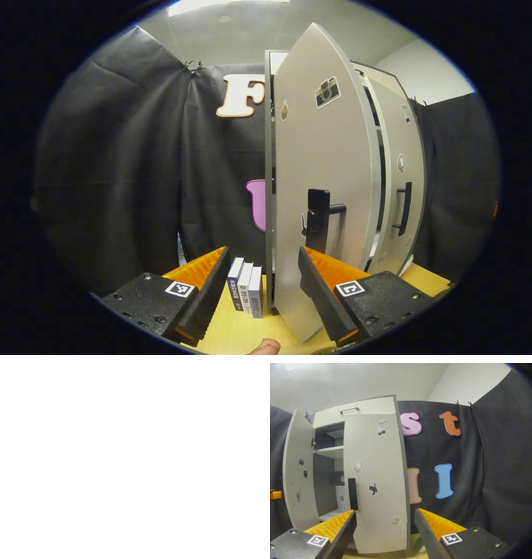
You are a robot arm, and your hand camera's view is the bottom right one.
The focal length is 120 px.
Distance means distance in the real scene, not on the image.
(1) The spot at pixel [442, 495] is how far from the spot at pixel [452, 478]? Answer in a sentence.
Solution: The straight-line distance between the spot at pixel [452, 478] and the spot at pixel [442, 495] is 18.2 centimeters.
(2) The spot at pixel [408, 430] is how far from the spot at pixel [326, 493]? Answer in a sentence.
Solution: The straight-line distance between the spot at pixel [326, 493] and the spot at pixel [408, 430] is 81.1 centimeters.
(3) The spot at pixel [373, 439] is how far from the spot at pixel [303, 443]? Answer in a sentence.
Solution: The straight-line distance between the spot at pixel [303, 443] and the spot at pixel [373, 439] is 36.5 centimeters.
